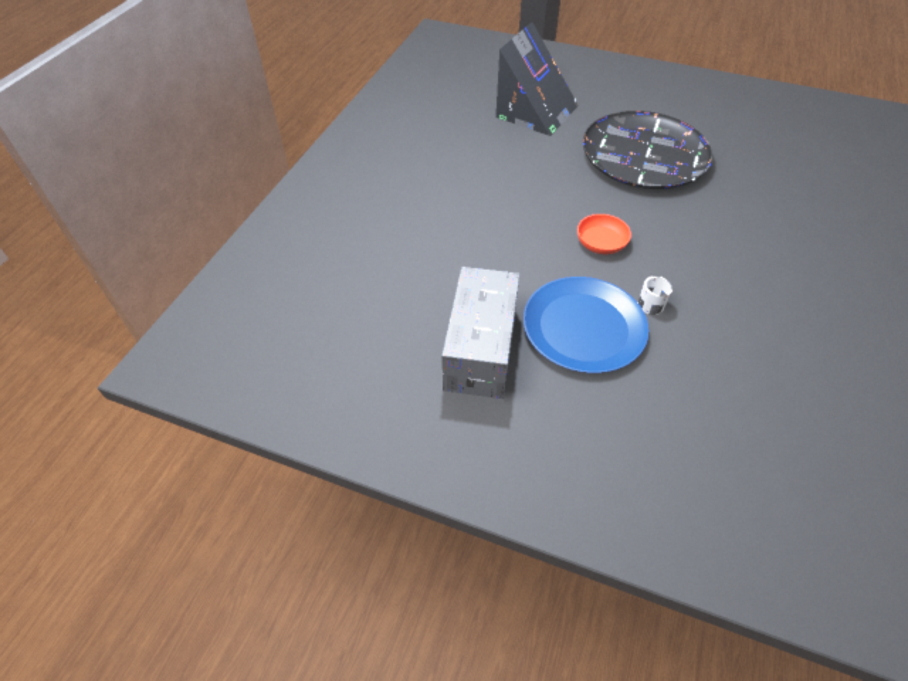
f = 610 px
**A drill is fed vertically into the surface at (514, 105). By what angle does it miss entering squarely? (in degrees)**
90

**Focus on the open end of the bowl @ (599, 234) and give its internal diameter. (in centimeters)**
8

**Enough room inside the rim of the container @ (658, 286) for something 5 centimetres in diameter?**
nope

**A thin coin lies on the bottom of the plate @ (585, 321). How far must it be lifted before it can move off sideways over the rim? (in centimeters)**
1

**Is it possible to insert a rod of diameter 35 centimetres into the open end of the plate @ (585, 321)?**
nope

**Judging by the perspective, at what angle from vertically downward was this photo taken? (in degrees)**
38

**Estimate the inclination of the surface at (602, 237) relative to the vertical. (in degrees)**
90

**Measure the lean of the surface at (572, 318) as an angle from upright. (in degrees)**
90

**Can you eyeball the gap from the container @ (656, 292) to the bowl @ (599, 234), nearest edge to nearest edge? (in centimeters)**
8

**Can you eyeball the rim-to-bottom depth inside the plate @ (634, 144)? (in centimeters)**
2

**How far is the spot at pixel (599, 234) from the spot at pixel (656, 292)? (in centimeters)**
14

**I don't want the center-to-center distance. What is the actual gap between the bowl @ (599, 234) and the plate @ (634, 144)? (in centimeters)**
9

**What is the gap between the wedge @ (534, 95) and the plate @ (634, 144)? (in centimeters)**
7

